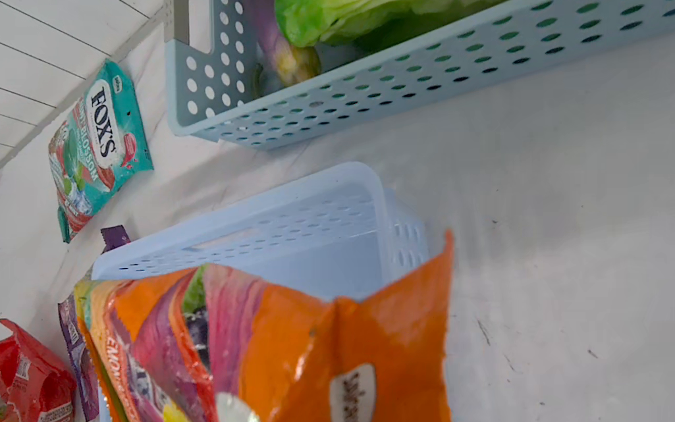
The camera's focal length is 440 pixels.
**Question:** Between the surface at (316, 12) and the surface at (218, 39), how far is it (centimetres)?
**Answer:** 12.2

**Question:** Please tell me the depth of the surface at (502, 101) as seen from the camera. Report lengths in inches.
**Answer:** 10.8

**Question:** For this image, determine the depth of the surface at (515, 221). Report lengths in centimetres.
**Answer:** 26.0

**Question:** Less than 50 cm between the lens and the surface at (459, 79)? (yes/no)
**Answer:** Yes

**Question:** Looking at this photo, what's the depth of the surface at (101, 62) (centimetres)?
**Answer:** 54.2

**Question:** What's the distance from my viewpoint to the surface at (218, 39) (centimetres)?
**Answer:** 33.8

